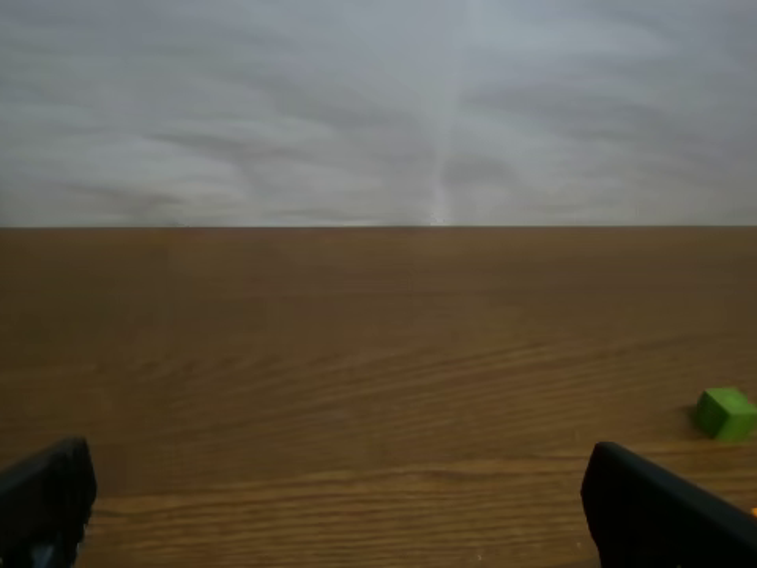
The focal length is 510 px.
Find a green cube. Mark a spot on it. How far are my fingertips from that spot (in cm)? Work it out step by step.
Where the fingertips would meet: pixel (333, 474), depth ≈ 9.6 cm
Green cube: pixel (727, 414), depth ≈ 35.6 cm
Forward = object depth − fingertip depth = 35.6 − 9.6 = 26.0 cm
Right of the fingertips ≈ 27.8 cm
Down from the fingertips ≈ 5.5 cm
Straight-line distance = √(forward² + right² + down²) = √(26.0² + 27.8² + 5.5²) = 38.5 cm
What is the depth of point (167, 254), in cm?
56.1
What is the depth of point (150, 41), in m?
0.527
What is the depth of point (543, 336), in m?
0.469
